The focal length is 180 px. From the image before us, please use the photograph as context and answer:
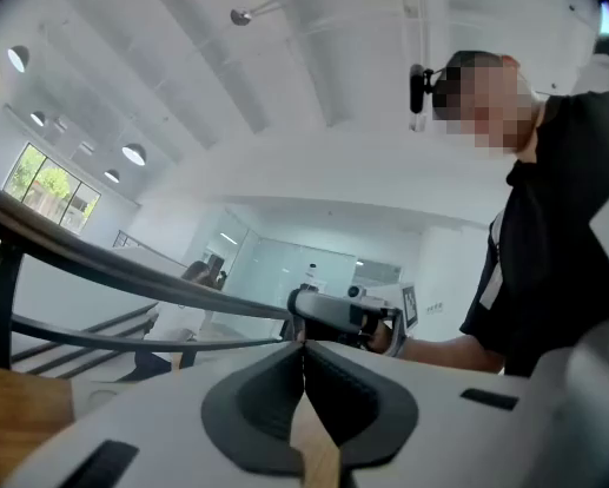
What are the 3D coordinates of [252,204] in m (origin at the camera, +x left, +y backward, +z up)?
(0.800, -2.683, 0.619)

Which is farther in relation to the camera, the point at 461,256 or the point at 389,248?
the point at 389,248

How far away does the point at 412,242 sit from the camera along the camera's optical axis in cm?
335.3

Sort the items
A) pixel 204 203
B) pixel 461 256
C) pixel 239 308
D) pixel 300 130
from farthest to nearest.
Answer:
pixel 204 203 → pixel 300 130 → pixel 461 256 → pixel 239 308

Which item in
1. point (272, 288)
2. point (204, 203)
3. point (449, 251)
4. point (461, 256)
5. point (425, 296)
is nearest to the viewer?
point (461, 256)

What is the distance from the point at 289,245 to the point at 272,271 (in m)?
0.747

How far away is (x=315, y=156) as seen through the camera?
2.307m

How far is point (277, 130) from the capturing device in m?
2.998

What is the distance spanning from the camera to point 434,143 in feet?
5.756

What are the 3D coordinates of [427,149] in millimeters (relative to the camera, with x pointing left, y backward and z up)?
(-1445, -1755, 1152)

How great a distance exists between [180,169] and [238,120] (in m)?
2.305

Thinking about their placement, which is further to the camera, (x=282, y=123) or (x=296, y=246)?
(x=296, y=246)

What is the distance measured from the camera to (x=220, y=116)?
3048 mm

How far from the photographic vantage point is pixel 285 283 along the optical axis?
394.7 cm

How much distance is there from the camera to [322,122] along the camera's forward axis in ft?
8.117

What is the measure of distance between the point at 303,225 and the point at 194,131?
3.423 metres

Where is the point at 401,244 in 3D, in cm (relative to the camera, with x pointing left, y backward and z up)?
(-200.3, -343.2, 0.9)

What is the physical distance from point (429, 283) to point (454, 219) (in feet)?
3.474

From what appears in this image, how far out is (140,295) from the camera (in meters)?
0.378

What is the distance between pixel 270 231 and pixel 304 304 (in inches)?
180.83

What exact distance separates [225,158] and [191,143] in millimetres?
1572

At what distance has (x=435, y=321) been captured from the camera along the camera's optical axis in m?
1.493

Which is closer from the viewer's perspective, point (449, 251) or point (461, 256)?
point (461, 256)
